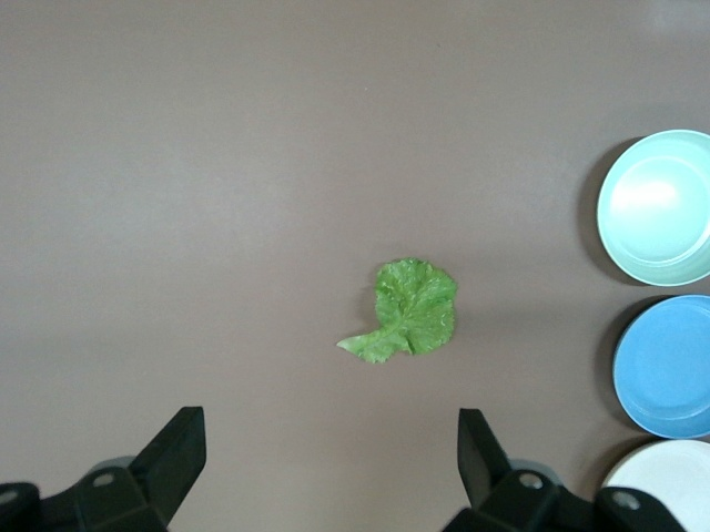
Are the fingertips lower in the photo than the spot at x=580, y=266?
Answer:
Yes
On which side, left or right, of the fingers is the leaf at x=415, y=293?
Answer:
Right
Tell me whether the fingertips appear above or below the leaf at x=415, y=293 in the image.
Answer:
Below
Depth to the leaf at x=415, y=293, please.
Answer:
56.5 cm
